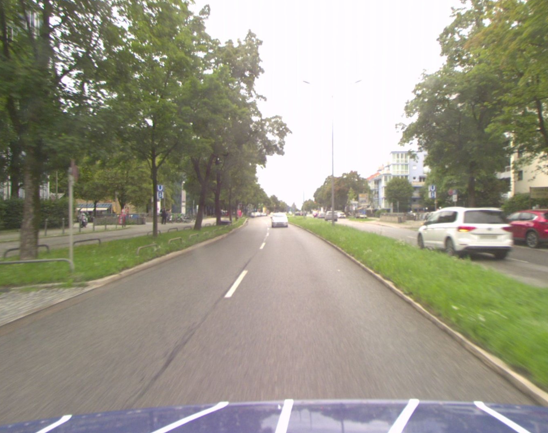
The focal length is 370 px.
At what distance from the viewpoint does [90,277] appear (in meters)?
8.89

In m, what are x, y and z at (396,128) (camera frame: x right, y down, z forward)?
(9.15, -6.51, 27.09)

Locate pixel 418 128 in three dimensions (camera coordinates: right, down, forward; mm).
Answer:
(10747, -6463, 26885)

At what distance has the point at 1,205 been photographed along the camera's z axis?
23011 millimetres

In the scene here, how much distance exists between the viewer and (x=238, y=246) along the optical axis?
1839 cm

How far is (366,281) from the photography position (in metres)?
8.35

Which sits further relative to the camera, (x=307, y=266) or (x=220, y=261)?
(x=220, y=261)

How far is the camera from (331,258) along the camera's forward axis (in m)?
12.6

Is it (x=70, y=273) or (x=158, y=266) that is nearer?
(x=70, y=273)

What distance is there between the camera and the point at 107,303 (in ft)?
24.0

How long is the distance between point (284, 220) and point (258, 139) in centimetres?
1263

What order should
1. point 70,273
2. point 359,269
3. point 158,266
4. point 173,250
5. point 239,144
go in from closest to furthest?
1. point 70,273
2. point 359,269
3. point 158,266
4. point 173,250
5. point 239,144

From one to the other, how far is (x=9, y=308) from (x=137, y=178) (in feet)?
170

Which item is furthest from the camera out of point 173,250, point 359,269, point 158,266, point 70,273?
point 173,250

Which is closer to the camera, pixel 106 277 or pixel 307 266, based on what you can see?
pixel 106 277

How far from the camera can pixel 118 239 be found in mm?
19495

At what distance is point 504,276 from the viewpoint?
29.3 feet

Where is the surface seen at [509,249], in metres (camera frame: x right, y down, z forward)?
(6.27, 0.87, 9.55)

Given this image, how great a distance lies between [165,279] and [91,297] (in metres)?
1.97

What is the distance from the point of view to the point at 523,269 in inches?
398

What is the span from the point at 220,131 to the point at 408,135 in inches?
551

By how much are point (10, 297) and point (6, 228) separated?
2079 cm

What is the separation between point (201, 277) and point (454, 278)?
6.07 m
